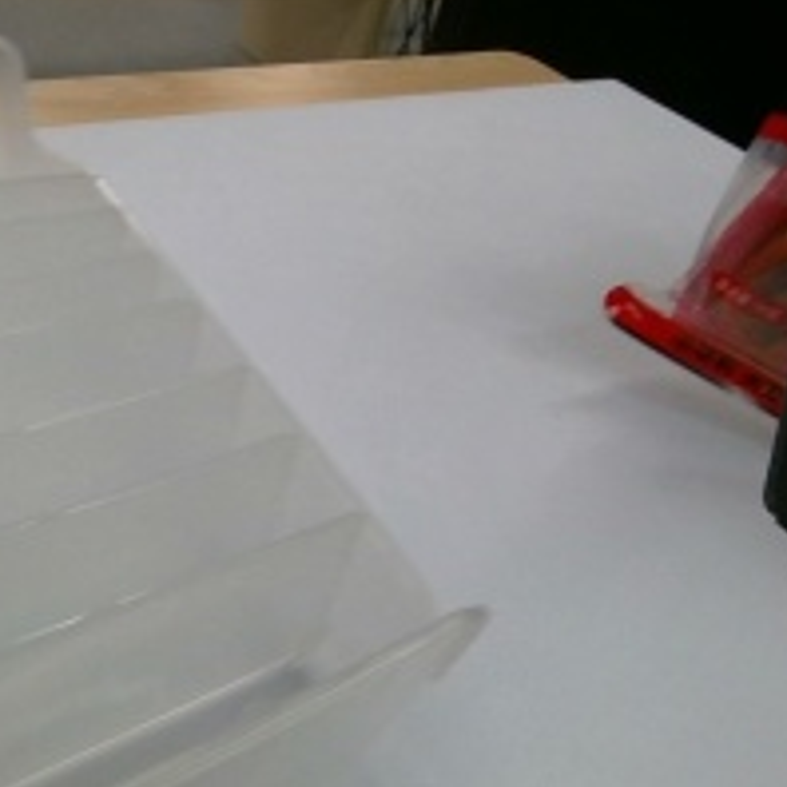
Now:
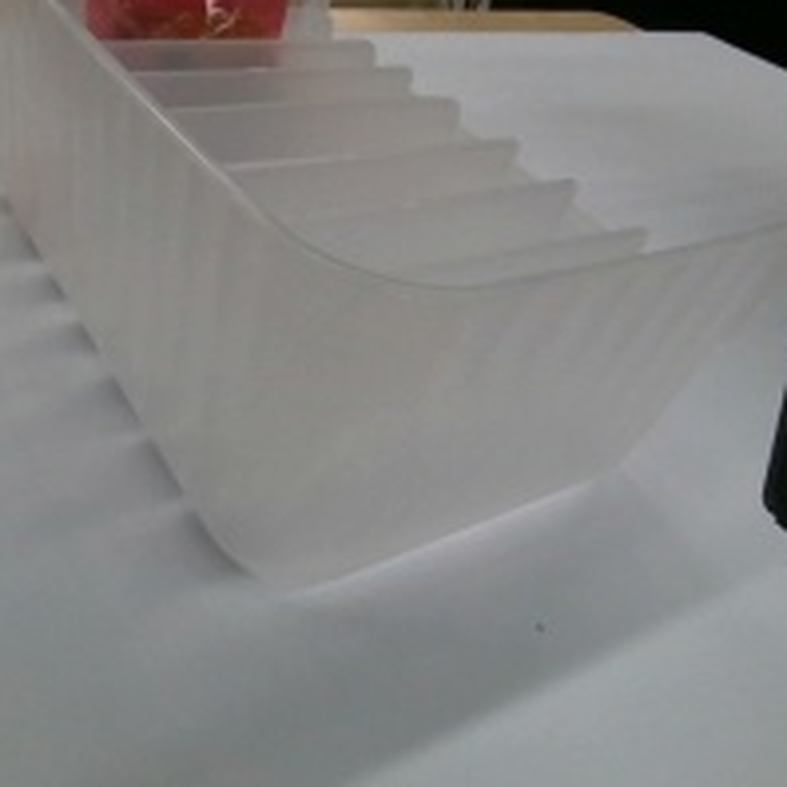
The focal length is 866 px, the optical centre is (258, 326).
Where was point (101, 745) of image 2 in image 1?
out of view
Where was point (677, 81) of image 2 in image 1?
[571, 153]
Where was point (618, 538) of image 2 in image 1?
out of view
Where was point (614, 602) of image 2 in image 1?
out of view
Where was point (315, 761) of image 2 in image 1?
out of view
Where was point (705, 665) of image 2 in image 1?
out of view
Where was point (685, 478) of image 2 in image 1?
[447, 768]
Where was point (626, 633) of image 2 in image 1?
out of view
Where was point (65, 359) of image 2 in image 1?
out of view
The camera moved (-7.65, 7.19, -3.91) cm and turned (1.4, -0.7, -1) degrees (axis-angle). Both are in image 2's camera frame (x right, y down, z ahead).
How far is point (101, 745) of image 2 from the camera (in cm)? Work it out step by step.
In image 1: out of view, so can't triangulate
Depth by eye ~ 15.9 cm
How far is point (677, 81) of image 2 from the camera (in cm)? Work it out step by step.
In image 1: (571, 153)
Lens distortion: small
Without the rotation = (571, 153) rotated by (-1.4, 0.7, 1) degrees = (584, 180)
Parallax in y = 180 - 81 = 99 px
Pixels from centre = 180 - 326 = -146 px
Depth = (focal length * move down - pixels from centre * move ahead) / parallax = (866 * 7.19 - (-146) * (-3.91)) / 99 = (6226.54 - 570.86) / 99 = 5655.68 / 99 = 57.1 cm
